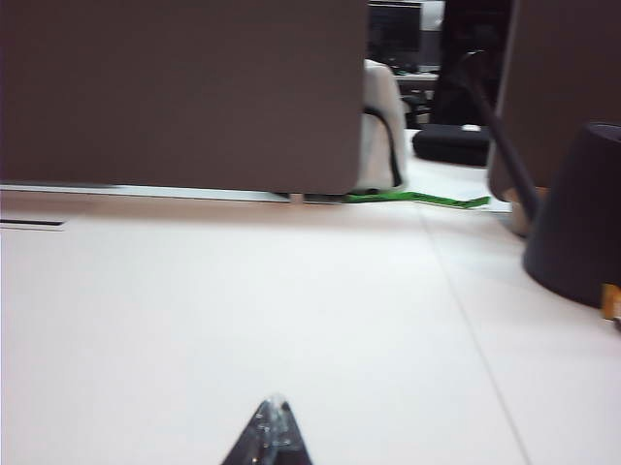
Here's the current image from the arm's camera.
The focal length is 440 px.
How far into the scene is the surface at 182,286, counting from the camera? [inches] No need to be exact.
about 19 in
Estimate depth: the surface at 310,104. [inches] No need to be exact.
about 26 in
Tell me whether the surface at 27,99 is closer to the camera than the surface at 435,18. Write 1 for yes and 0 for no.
1
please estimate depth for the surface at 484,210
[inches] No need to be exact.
about 28 in
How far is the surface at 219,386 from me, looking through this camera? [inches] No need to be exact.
about 13 in
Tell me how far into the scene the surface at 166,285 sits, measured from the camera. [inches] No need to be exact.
about 19 in
